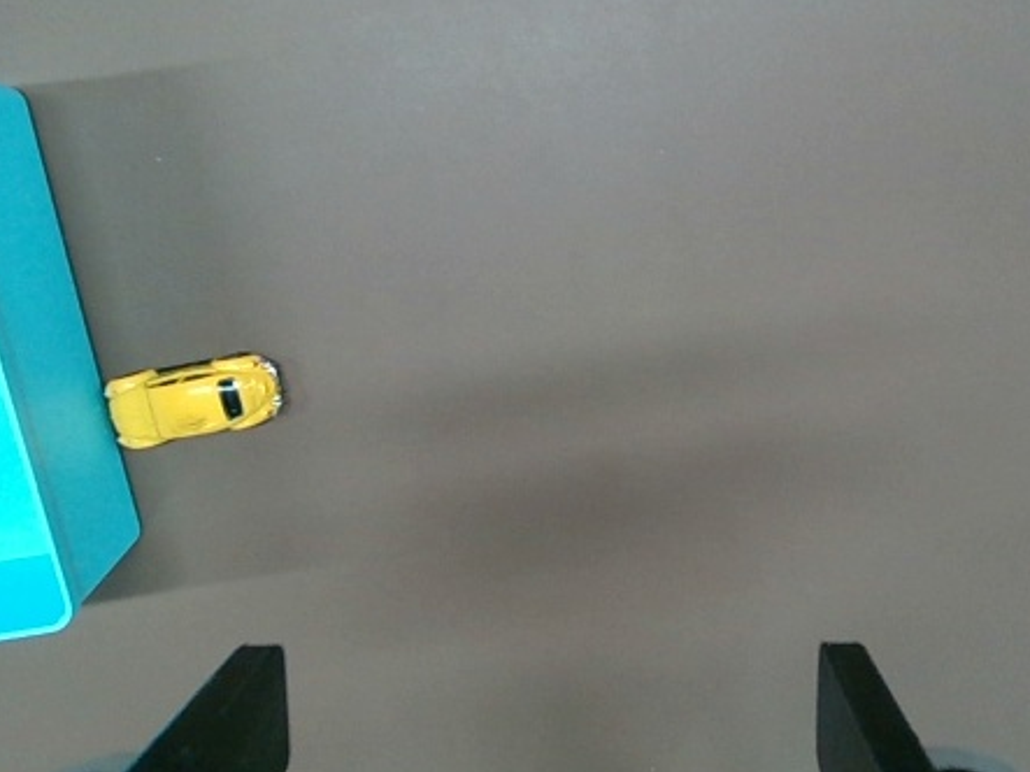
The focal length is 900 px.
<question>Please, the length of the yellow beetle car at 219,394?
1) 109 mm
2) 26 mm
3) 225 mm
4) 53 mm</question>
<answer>1</answer>
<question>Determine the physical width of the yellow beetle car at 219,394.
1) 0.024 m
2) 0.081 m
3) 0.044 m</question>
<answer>3</answer>
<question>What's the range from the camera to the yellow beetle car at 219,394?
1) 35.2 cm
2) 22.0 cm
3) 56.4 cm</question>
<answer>3</answer>
